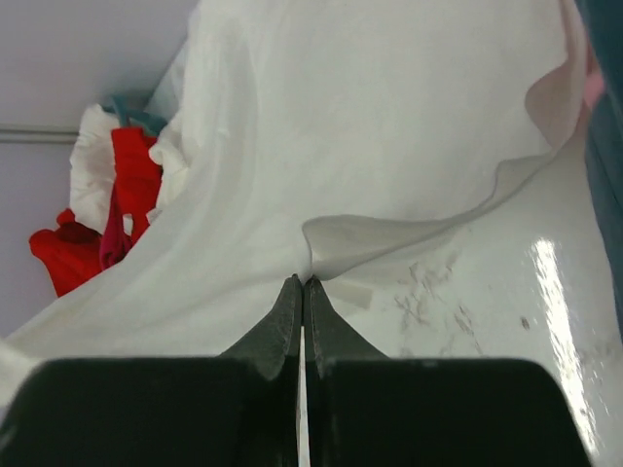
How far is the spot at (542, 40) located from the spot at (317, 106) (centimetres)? About 18.1 cm.
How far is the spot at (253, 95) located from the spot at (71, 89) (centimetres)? About 42.3 cm.
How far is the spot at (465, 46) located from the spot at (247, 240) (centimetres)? About 26.3 cm.
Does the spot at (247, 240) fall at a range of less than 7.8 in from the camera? No.
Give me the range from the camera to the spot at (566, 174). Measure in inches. About 7.5 in.
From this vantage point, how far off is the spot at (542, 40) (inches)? About 7.9 in.
